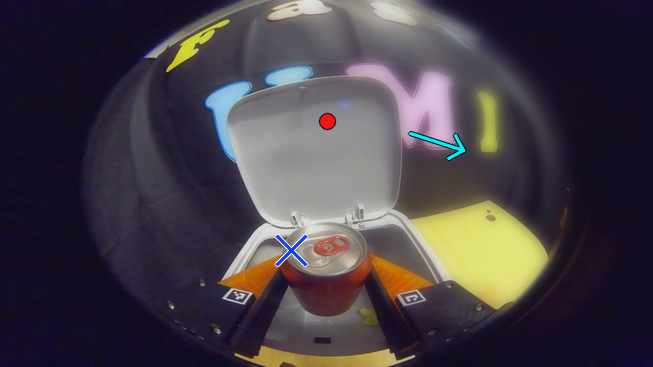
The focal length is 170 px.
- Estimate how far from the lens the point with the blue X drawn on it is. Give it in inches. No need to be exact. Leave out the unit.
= 4
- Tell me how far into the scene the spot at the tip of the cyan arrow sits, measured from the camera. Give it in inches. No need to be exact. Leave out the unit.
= 16
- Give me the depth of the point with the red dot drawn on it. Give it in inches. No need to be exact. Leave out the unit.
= 6
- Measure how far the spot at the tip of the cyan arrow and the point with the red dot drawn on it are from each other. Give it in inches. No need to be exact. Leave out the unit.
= 22
